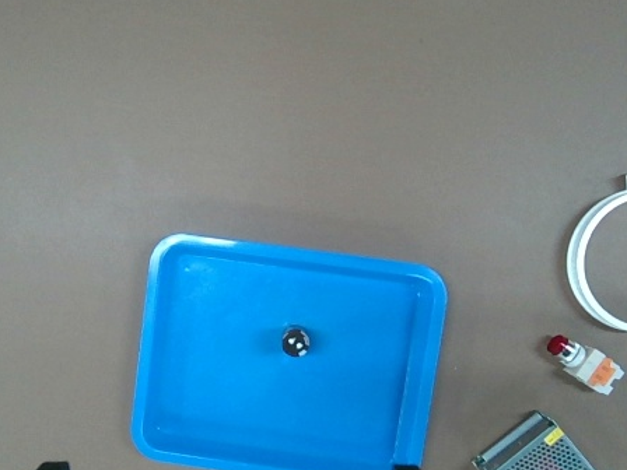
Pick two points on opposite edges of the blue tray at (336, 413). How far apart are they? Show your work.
Real size: about 33.2 cm
Edges: (142, 345), (433, 383)
Apparent size = sqrt((433 - 142)^2 + (383 - 345)^2) = 293 px
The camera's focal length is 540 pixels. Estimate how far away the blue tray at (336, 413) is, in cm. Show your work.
Depth = focal length * real size / apparent size = 540 * 33.2 / 293 = 61.2 cm
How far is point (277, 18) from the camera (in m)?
0.616
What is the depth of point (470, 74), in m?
0.612
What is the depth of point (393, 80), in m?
0.616
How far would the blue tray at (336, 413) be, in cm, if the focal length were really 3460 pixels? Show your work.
Depth = focal length * real size / apparent size = 3460 * 33.2 / 293 = 392.1 cm
